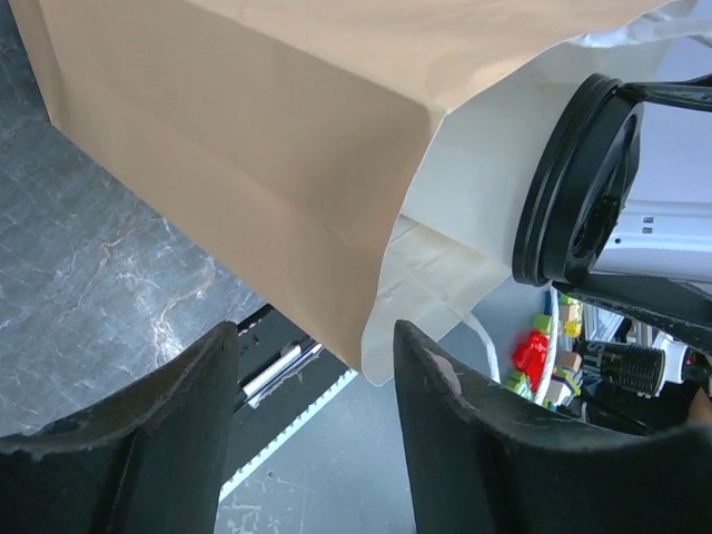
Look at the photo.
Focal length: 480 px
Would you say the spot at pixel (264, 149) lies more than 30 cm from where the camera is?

Nope

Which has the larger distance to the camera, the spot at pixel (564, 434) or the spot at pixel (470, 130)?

The spot at pixel (470, 130)

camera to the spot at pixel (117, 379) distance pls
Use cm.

33.8 cm

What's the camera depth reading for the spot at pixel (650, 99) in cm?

18.3 cm

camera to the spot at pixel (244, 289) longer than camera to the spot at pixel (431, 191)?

Yep

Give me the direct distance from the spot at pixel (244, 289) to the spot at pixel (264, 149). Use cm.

27.5 cm

